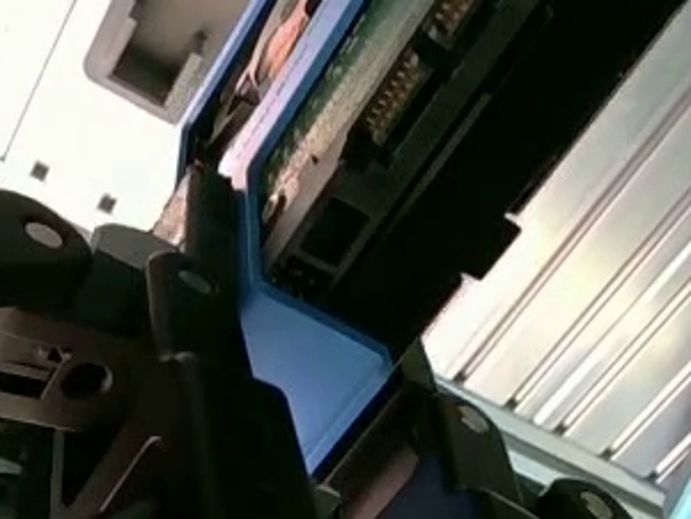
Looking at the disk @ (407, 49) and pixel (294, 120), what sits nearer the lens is the disk @ (407, 49).
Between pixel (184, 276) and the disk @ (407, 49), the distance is 42 mm.
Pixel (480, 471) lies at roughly 118 mm from the camera.
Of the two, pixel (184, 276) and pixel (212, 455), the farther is pixel (184, 276).
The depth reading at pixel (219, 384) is 93 mm.
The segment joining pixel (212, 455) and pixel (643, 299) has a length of 508 mm.
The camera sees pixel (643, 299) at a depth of 557 mm.
